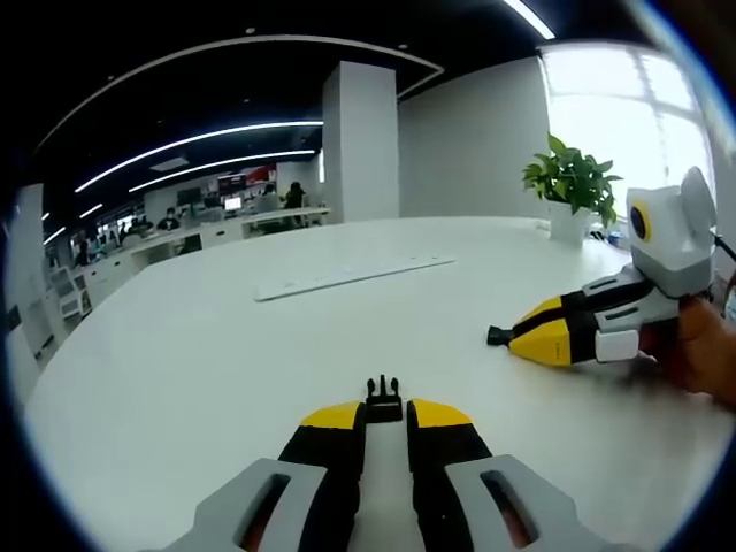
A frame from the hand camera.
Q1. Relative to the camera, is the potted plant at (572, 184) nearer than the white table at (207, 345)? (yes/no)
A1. No.

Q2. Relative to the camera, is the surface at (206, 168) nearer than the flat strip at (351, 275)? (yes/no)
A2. No.

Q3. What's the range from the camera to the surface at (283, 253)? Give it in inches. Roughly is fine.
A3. 19 inches.

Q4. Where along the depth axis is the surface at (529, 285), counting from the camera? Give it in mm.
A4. 285 millimetres.

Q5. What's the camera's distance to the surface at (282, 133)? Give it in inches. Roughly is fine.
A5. 162 inches.

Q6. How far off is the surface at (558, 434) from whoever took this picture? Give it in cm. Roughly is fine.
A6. 9 centimetres.

